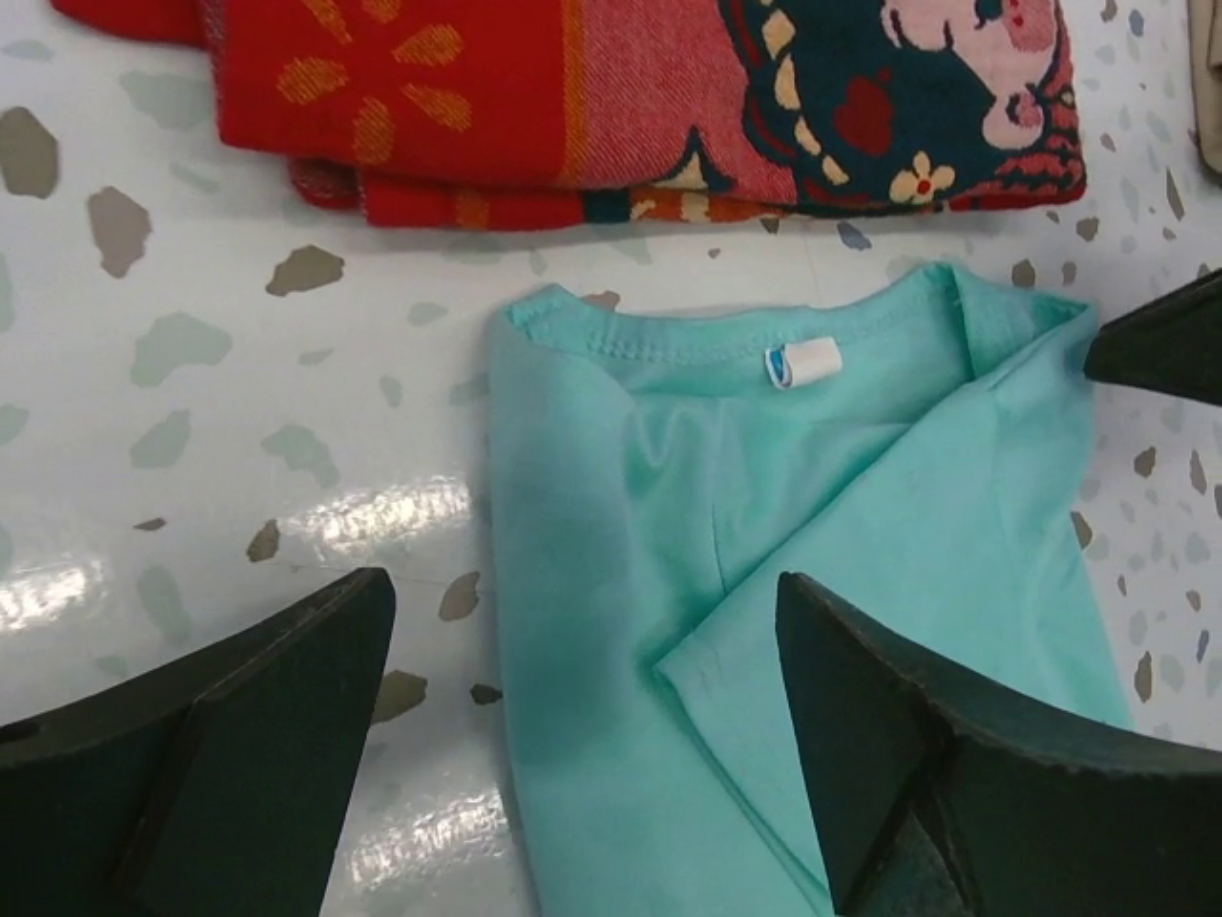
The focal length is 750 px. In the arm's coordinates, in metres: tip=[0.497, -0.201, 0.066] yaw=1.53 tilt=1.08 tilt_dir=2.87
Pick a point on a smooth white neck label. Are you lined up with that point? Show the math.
Smooth white neck label: pixel (808, 362)
Spot straight below the gripper: (522, 590)
Offset right in the picture ≈ 0.086 m
Offset up in the picture ≈ 0.070 m
Picture right, in the arm's axes = (cos(yaw), sin(yaw)) = (cos(1.53), sin(1.53)) = (0.041, 0.999)
Picture up, in the arm's axes = (-sin(yaw), cos(yaw)) = (-0.999, 0.041)
Move = offset right × picture right + offset up × picture up = 0.086 × (0.041, 0.999) + 0.070 × (-0.999, 0.041) = (-0.066, 0.089) m
Target = tip + move = (0.497, -0.201) + (-0.066, 0.089) = (0.431, -0.112) m
Length of the move = √((-0.066)² + 0.089²) = 0.111 m
Lined up (within 0.02 m)? 0.111 ≥ 0.02, so no
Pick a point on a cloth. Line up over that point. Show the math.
Cloth: pixel (909, 478)
Spot straight below the gripper: (522, 590)
Offset right in the picture ≈ 0.119 m
Offset up in the picture ≈ 0.036 m
Picture right, in the arm's axes = (cos(yaw), sin(yaw)) = (cos(1.53), sin(1.53)) = (0.041, 0.999)
Picture up, in the arm's axes = (-sin(yaw), cos(yaw)) = (-0.999, 0.041)
Move = offset right × picture right + offset up × picture up = 0.119 × (0.041, 0.999) + 0.036 × (-0.999, 0.041) = (-0.031, 0.120) m
Target = tip + move = (0.497, -0.201) + (-0.031, 0.120) = (0.466, -0.081) m
Length of the move = √((-0.031)² + 0.120²) = 0.124 m
Lined up before moving (within 0.02 m)? 0.124 ≥ 0.02, so no
